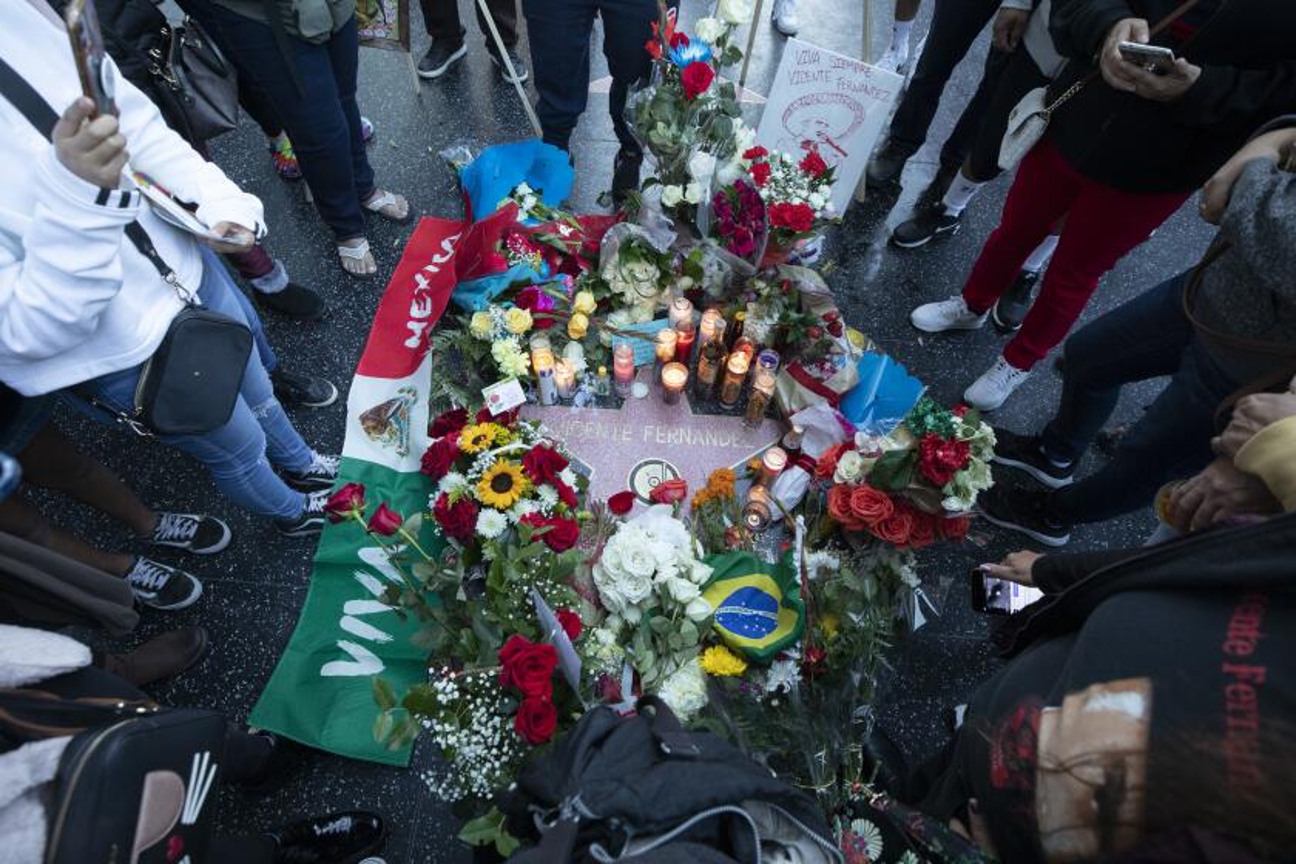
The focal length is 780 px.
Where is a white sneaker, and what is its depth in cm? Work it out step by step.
Position in the image: (946, 317)
Edge pixels: (909, 317), (988, 317)
Span in pixels = 988 − 909 = 79 px
Real span ≈ 25.2 cm
Depth = focal length × real span / span in pixels = 780 × 25.2 / 79 = 248.8 cm
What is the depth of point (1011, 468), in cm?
223.6
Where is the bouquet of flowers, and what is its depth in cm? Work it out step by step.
Position in the image: (792, 193)
Edge pixels: (784, 153), (801, 239)
Span in pixels = √((801 − 784)² + (239 − 153)²) = 88 px
Real span ≈ 22.1 cm
Depth = focal length × real span / span in pixels = 780 × 22.1 / 88 = 195.9 cm
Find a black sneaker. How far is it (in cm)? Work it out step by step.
Position in the image: (1023, 513)
Edge pixels: (982, 492), (1069, 537)
Span in pixels = √((1069 − 982)² + (537 − 492)²) = 98 px
Real span ≈ 27.0 cm
Depth = focal length × real span / span in pixels = 780 × 27.0 / 98 = 214.9 cm
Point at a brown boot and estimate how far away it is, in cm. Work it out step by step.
Position in the image: (159, 656)
Edge pixels: (105, 670), (209, 639)
Span in pixels = √((209 − 105)² + (670 − 639)²) = 109 px
Real span ≈ 25.4 cm
Depth = focal length × real span / span in pixels = 780 × 25.4 / 109 = 181.8 cm
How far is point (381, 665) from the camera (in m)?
1.846
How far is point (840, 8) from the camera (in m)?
3.441
